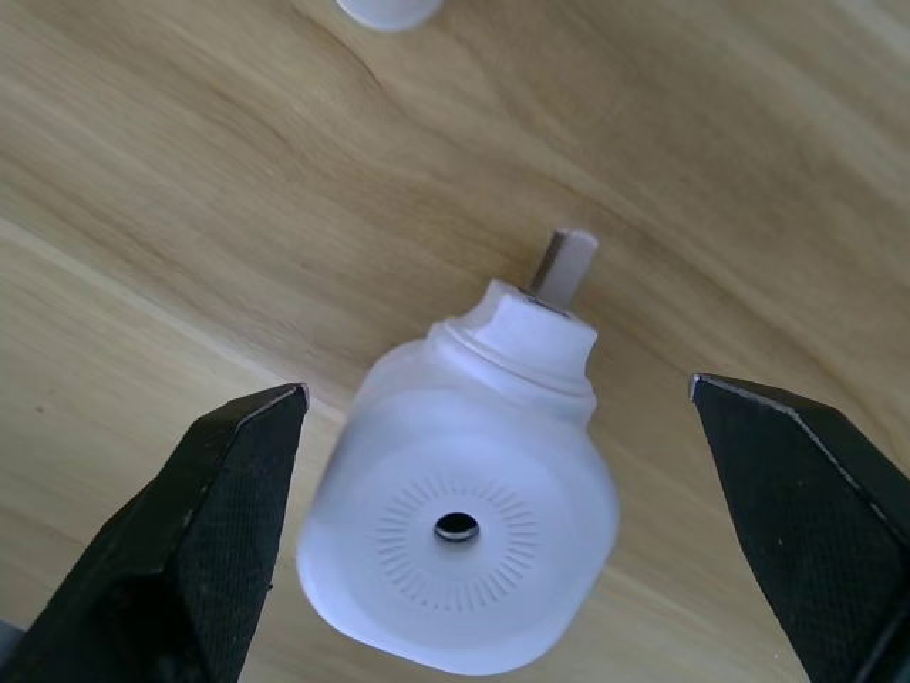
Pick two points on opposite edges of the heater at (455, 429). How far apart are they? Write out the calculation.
Physical size: about 4.8 cm
Edge pixels: (362, 390), (616, 498)
Size in pixels = sqrt((616 - 362)^2 + (498 - 390)^2) = 276 px
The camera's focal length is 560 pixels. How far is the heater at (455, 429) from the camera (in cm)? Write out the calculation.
Depth = focal length * physical size / size in pixels = 560 * 4.8 / 276 = 9.7 cm
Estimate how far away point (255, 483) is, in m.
0.077
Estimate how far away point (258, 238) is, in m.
0.125
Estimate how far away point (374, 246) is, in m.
0.126
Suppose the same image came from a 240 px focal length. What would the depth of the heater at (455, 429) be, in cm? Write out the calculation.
Depth = focal length * physical size / size in pixels = 240 * 4.8 / 276 = 4.2 cm
